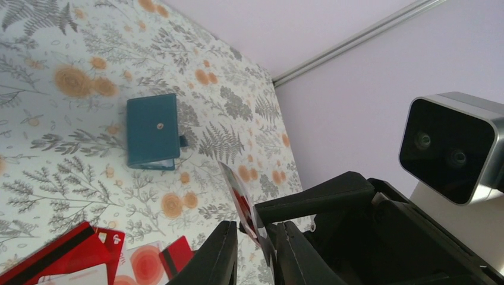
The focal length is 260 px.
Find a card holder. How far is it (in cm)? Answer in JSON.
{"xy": [156, 142], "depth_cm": 36.1}
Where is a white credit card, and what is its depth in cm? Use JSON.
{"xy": [98, 271], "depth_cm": 28.5}
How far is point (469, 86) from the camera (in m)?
0.657
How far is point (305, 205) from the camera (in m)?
0.136
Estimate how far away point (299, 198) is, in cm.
13.8
